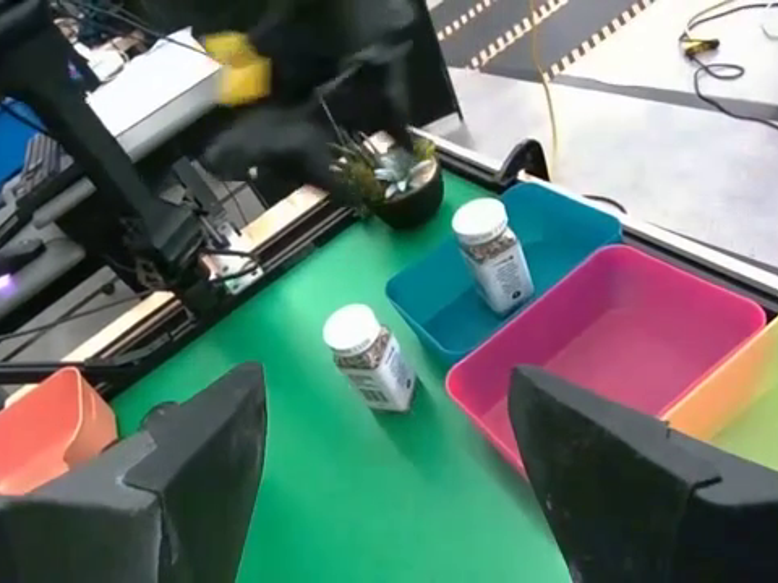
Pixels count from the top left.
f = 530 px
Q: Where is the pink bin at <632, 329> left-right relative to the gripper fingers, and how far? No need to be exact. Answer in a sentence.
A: Seen from the wrist camera, the pink bin at <632, 329> is offset from the fingertips by 23 cm right.
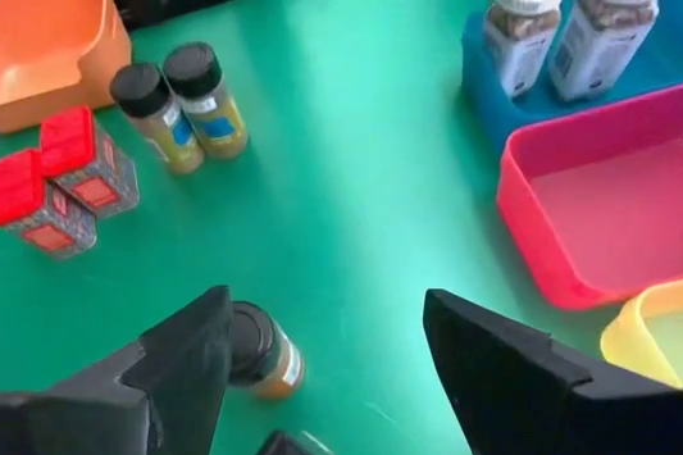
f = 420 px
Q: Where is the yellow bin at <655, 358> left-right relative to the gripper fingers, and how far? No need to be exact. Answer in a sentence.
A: Seen from the wrist camera, the yellow bin at <655, 358> is offset from the fingertips by 18 cm right.
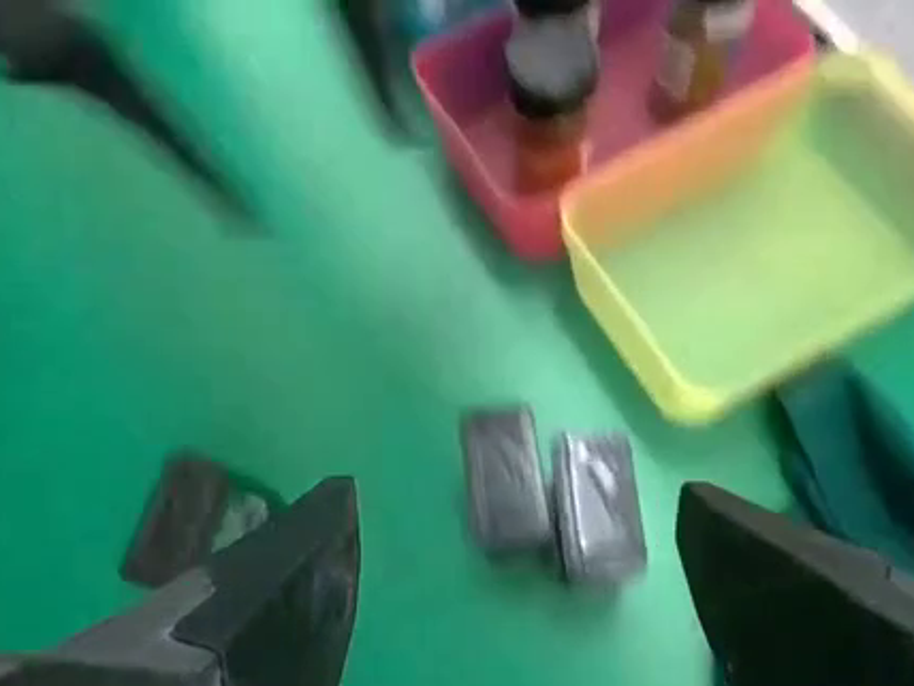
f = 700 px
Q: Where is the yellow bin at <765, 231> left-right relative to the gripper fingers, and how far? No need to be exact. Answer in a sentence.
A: Seen from the wrist camera, the yellow bin at <765, 231> is offset from the fingertips by 16 cm right.
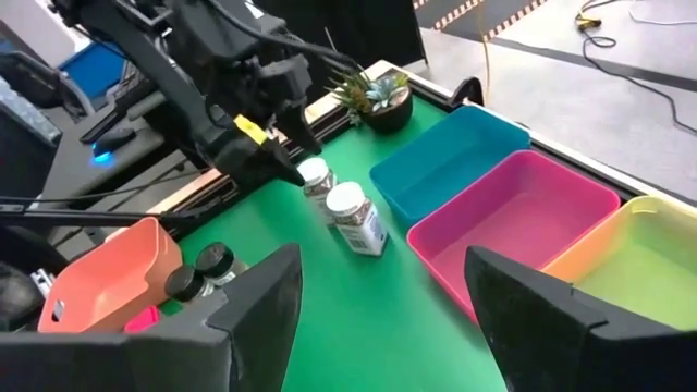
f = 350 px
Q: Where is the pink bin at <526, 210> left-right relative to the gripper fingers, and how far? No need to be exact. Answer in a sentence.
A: Seen from the wrist camera, the pink bin at <526, 210> is offset from the fingertips by 20 cm right.
